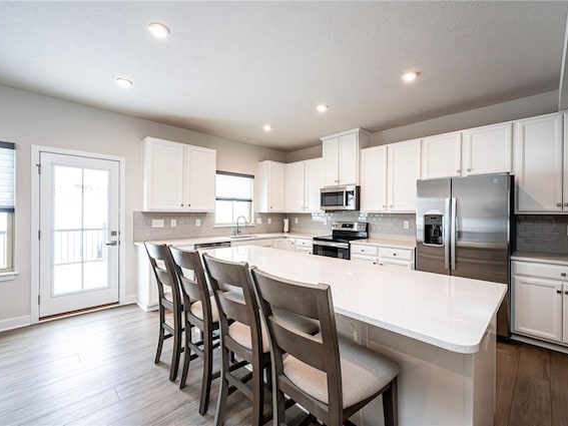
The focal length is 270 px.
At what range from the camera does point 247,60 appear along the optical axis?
2408 millimetres

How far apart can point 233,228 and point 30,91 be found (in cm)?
324

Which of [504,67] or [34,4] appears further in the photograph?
[504,67]

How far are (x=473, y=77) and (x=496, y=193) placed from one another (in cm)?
118

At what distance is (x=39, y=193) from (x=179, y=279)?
8.60 ft

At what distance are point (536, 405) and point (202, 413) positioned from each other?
2.29m

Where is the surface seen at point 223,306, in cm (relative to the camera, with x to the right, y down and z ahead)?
(-33, 51, 149)

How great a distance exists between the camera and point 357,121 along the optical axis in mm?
3924

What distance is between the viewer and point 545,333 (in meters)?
2.45

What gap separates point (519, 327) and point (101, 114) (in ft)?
18.1

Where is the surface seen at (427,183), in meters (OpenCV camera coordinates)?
(1.73, -0.35, 3.14)

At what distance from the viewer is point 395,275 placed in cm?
173

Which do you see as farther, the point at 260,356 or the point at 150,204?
the point at 150,204

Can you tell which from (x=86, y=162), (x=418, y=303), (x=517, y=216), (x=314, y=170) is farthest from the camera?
(x=314, y=170)

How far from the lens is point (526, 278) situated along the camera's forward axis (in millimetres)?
2565

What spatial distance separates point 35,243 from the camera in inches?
128

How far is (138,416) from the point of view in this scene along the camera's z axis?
1791 mm

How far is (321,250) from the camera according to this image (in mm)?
4337

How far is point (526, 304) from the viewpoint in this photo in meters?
2.56

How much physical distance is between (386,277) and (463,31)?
1.89 m

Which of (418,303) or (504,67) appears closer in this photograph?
(418,303)

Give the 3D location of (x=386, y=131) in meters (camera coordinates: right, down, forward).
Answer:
(1.68, -1.32, 4.30)

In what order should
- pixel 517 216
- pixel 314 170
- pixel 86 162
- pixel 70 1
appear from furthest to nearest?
pixel 314 170 > pixel 86 162 > pixel 517 216 > pixel 70 1
